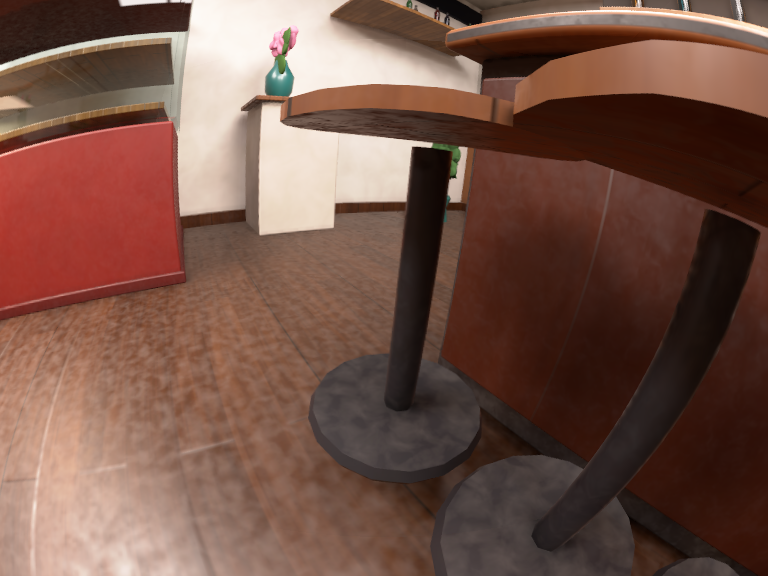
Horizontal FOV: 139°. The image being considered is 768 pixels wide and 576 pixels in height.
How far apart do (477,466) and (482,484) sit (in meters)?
0.354

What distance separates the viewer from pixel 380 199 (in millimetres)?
3872

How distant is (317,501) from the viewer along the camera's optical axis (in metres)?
0.586

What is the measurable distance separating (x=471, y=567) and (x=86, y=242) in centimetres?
193.1

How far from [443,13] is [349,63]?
1.796 m

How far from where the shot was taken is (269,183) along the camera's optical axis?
231.5 centimetres

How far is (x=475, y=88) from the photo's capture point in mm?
4008

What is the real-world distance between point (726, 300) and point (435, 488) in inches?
27.67

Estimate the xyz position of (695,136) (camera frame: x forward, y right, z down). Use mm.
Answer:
(74, 128, -62)

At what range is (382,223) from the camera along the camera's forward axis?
3.217 m

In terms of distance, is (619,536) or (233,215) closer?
(619,536)

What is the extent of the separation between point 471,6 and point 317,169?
3855mm

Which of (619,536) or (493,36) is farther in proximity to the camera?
(493,36)

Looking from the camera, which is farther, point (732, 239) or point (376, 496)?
point (376, 496)

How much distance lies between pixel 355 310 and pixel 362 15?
315.7 centimetres

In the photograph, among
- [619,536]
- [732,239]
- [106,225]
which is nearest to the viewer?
[732,239]

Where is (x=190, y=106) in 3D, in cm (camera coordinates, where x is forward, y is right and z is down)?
(221.6, -179.3, -168.1)

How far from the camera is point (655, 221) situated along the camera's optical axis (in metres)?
0.404

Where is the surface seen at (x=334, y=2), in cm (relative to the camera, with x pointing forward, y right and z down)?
(244.8, -54.3, -313.0)

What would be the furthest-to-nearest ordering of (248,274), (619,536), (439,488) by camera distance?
1. (248,274)
2. (439,488)
3. (619,536)

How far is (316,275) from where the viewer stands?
70.25 inches

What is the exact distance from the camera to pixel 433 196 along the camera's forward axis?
0.398m

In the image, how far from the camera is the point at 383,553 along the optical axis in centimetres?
48.2
